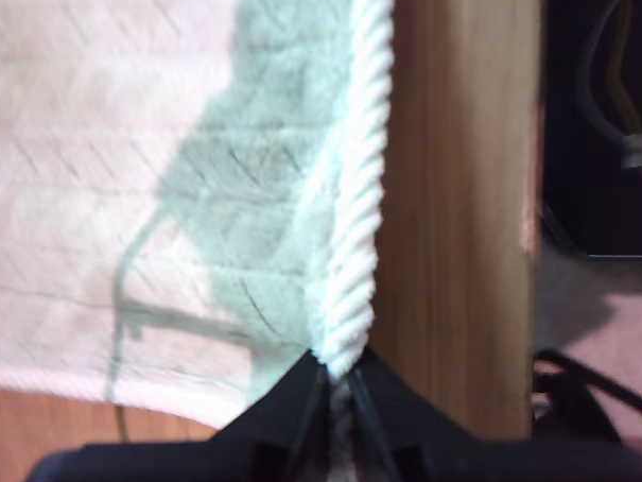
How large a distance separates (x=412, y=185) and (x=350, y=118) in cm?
2.4

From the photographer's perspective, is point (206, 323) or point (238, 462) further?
point (206, 323)

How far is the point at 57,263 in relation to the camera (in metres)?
0.176

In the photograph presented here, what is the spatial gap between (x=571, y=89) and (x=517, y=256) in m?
0.652

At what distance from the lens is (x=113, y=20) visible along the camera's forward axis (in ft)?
0.488

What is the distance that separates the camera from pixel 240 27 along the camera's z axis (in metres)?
0.134

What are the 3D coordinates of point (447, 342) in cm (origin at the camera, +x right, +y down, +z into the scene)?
(3.6, 2.9, 13.6)

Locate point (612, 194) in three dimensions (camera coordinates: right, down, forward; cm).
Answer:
(40.9, -6.5, 67.6)

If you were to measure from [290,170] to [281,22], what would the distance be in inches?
1.54

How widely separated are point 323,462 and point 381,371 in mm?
25

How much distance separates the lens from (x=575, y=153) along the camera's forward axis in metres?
0.684

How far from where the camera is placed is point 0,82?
0.170 meters

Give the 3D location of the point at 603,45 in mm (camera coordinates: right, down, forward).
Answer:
(372, -258, 635)

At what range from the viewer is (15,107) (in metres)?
0.170

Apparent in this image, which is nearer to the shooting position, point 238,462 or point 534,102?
point 238,462

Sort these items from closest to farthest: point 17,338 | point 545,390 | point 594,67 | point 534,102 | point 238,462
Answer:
1. point 238,462
2. point 534,102
3. point 17,338
4. point 594,67
5. point 545,390

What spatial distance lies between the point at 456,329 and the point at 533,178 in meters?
0.045

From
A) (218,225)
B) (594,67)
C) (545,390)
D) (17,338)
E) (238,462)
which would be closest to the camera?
(238,462)

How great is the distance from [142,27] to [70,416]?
156mm

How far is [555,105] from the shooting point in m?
0.682

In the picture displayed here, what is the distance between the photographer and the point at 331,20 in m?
0.125

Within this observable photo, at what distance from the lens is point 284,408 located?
0.090 meters

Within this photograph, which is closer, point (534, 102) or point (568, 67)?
point (534, 102)
